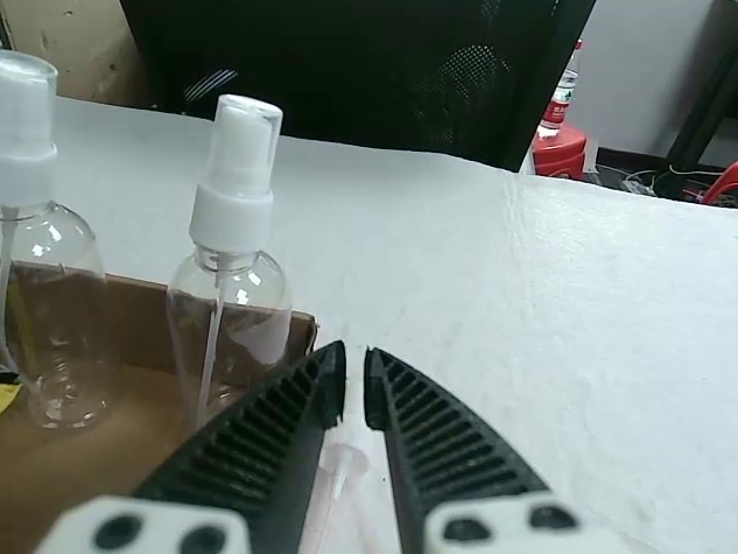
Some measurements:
Could you estimate how far the spot at (x=295, y=167) is from the camera? Write numbers in words.
Forty-one centimetres.
In terms of distance from the camera, by what margin does the spot at (x=292, y=152) exceed the spot at (x=648, y=453)? Write numbers in words.
Eighteen centimetres.
Estimate the real-world distance between the spot at (x=384, y=43) and the spot at (x=634, y=179). Write numbers in words.
One hundred seventy-six centimetres.
Please report the distance between the lens and the spot at (x=587, y=36). Write numbers in words.
One hundred seventy-two centimetres.
Estimate the camera's range to the spot at (x=647, y=449). Write numbers in words.
Twenty-five centimetres.
What's the range from the camera to the spot at (x=634, y=179)? Write numbers in words.
One hundred ninety-five centimetres.
Straight-line distance, the spot at (x=295, y=167) to the spot at (x=647, y=449)? Write numbers in words.
Thirty centimetres.
